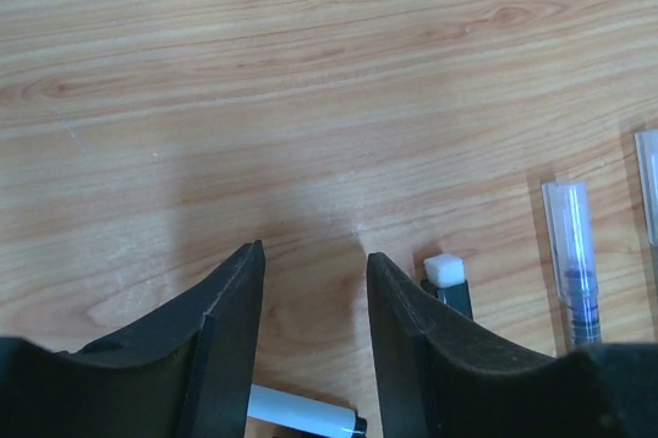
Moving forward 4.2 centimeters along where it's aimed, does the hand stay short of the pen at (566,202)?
No
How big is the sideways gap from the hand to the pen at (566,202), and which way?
8.5 centimeters to the right
